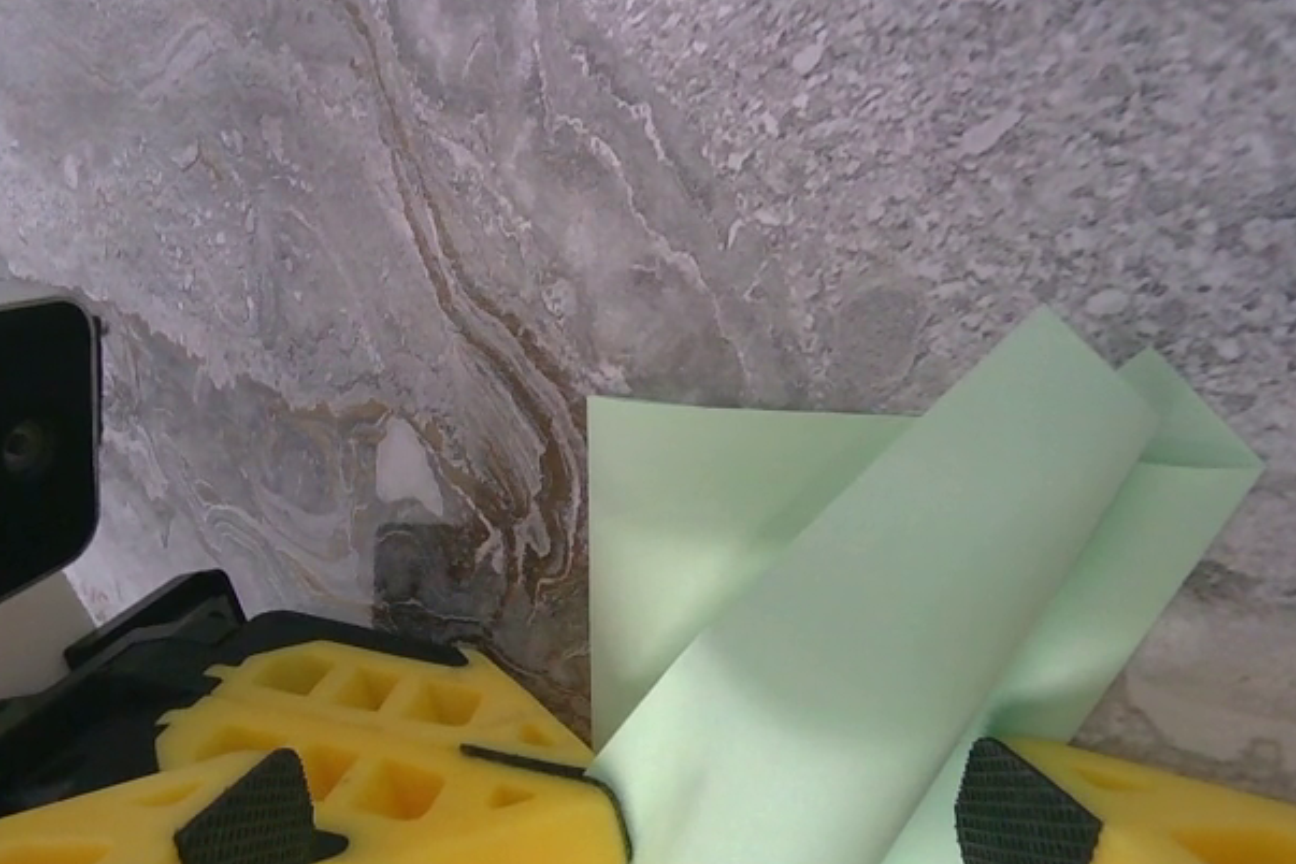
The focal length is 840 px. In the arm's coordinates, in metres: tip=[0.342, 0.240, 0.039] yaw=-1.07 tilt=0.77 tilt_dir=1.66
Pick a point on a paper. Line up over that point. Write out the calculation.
Paper: at (832, 596)
Going straight down, the gripper lands at: (712, 738)
Gap right in the picture ~ 0.015 m
Gap up in the picture ~ 0.021 m
Picture right, in the arm's axes = (cos(yaw), sin(yaw)) = (cos(-1.07), sin(-1.07)) = (0.480, -0.877)
Picture up, in the arm's axes = (-sin(yaw), cos(yaw)) = (0.877, 0.480)
Move = gap right * picture right + gap up * picture up = 0.015 * (0.480, -0.877) + 0.021 * (0.877, 0.480) = (0.026, -0.003) m
Goal = tip + move = (0.342, 0.240) + (0.026, -0.003) = (0.368, 0.237) m
Length of the move = sqrt(0.026**2 + (-0.003)**2) = 0.026 m
Lined up to begin with (within 0.02 m)? 0.026 >= 0.02, so no
